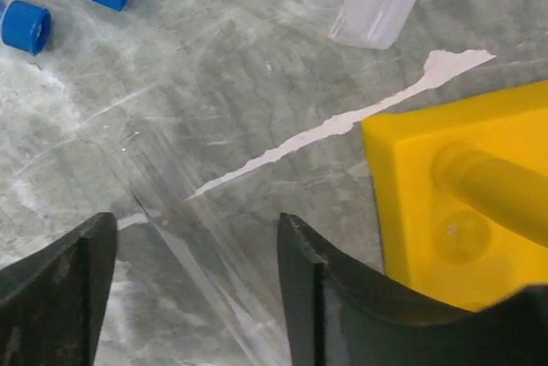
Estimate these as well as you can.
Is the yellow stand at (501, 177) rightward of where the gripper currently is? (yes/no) Yes.
